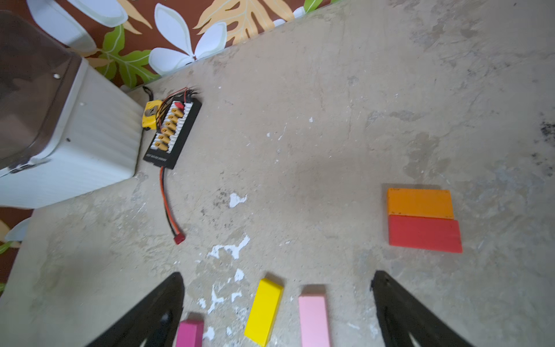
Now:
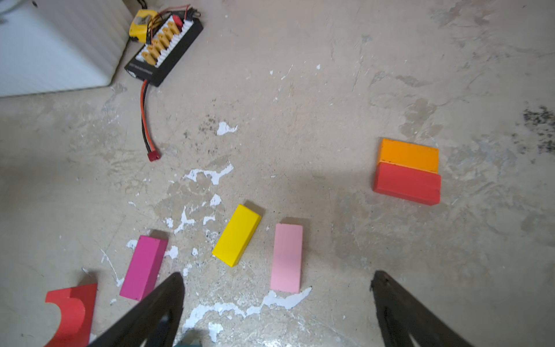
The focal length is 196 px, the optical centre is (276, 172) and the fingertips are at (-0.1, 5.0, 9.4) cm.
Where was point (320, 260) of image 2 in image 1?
[348, 328]
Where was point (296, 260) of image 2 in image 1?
[324, 332]
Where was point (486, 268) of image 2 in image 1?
[534, 321]
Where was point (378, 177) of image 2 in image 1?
[391, 232]
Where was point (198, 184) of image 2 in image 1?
[221, 260]
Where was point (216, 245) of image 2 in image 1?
[247, 322]
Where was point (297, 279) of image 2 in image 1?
out of view
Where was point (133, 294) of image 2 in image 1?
out of view
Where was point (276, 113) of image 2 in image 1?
[279, 176]
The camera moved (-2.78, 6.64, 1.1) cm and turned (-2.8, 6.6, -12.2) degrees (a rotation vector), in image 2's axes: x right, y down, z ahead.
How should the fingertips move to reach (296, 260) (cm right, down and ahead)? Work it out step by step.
In image 1: (324, 332)
Lens distortion: small
With the camera's turn undone = (324, 332) rotated by (2.8, -6.6, 12.2) degrees = (268, 319)
Parallax in y = 319 - 260 = 59 px
Pixels from centre = 319 - 172 = 147 px
Depth = (focal length * move down - pixels from centre * move ahead) / parallax = (196 * 6.64 - 147 * 1.1) / 59 = (1301.44 - 161.7) / 59 = 1139.74 / 59 = 19.3 cm
Right of the camera ~ 1.9 cm
Down from the camera ~ 8.2 cm
Offset = (right, down, depth) - fingertips = (1.9, 8.2, 19.3) - (-0.1, 5.0, 9.4) = (2.0, 3.2, 9.9) cm
Between the fingers? no
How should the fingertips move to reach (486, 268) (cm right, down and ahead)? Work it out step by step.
In image 1: (534, 321)
Lens distortion: small
With the camera's turn undone = (534, 321) rotated by (2.8, -6.6, 12.2) degrees = (444, 331)
Parallax in y = 331 - 268 = 63 px
Pixels from centre = 331 - 172 = 159 px
Depth = (focal length * move down - pixels from centre * move ahead) / parallax = (196 * 6.64 - 159 * 1.1) / 63 = (1301.44 - 174.9) / 63 = 1126.54 / 63 = 17.9 cm
Right of the camera ~ 19.2 cm
Down from the camera ~ 8.2 cm
Offset = (right, down, depth) - fingertips = (19.2, 8.2, 17.9) - (-0.1, 5.0, 9.4) = (19.3, 3.2, 8.5) cm
Between the fingers? no
